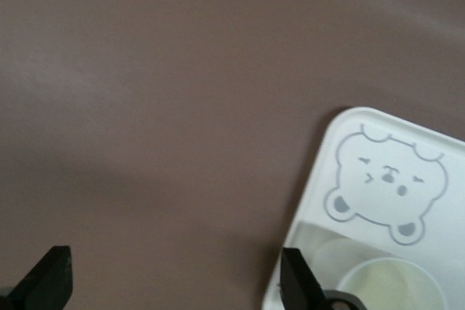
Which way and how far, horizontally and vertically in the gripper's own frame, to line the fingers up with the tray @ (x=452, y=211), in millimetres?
right 238, then down 22
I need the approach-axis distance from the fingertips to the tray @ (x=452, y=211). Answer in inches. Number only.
5.9
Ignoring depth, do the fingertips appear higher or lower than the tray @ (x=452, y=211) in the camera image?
lower
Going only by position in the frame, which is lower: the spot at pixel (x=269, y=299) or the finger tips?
the spot at pixel (x=269, y=299)
